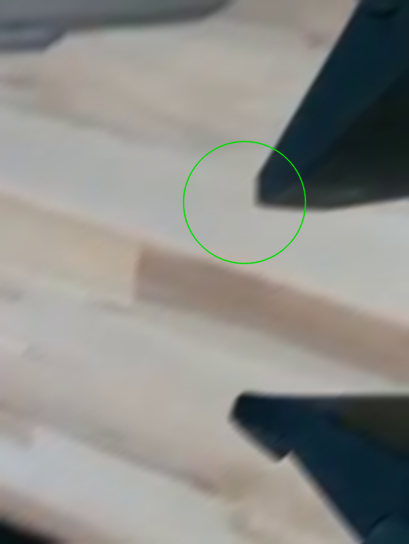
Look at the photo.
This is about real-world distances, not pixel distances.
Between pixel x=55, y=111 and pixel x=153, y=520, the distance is 22.6 cm.
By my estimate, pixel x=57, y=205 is 36.7 cm from the camera.
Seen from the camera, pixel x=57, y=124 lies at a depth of 34.9 cm.
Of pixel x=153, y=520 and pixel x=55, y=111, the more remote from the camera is pixel x=153, y=520.
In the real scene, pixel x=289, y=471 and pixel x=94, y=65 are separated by 20.3 cm, point to point.
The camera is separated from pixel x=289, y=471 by 37.9 cm.
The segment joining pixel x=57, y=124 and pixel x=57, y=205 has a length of 3.8 cm.
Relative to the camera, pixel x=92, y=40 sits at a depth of 32.6 cm.
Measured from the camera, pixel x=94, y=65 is 33.0 cm away.
